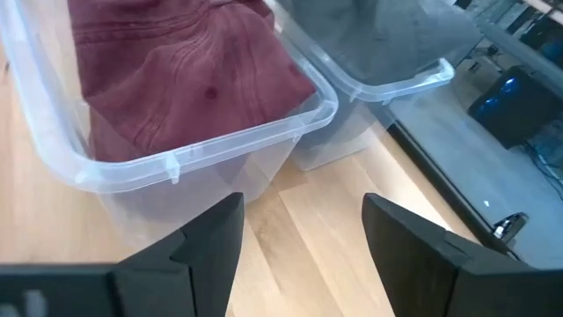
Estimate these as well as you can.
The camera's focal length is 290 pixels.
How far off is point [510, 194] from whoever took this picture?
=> 77.4 in
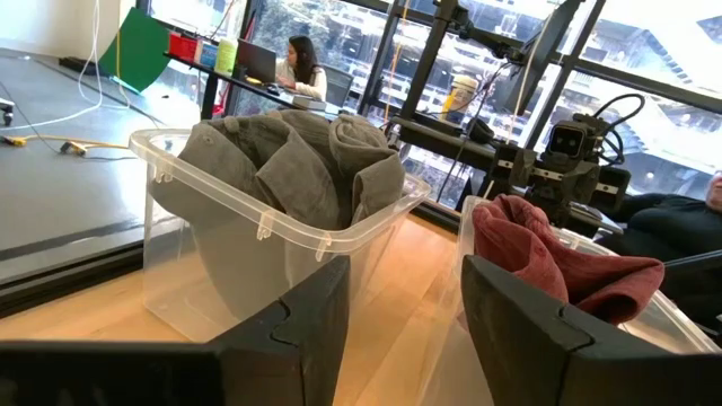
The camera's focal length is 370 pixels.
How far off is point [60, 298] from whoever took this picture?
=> 11.4 in
